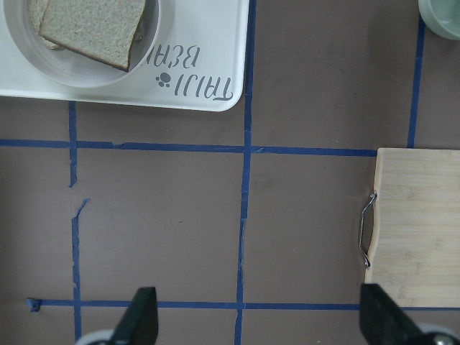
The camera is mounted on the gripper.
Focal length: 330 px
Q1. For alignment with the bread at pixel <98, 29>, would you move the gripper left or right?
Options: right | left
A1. left

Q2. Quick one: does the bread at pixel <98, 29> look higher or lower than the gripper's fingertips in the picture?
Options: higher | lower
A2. higher

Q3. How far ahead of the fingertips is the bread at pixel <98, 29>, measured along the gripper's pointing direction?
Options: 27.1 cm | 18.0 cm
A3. 27.1 cm

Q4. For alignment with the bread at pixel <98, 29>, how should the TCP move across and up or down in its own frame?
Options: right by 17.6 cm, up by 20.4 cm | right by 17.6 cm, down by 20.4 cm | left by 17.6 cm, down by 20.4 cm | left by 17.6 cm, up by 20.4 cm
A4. left by 17.6 cm, up by 20.4 cm

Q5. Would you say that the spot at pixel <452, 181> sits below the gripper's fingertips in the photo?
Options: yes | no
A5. no

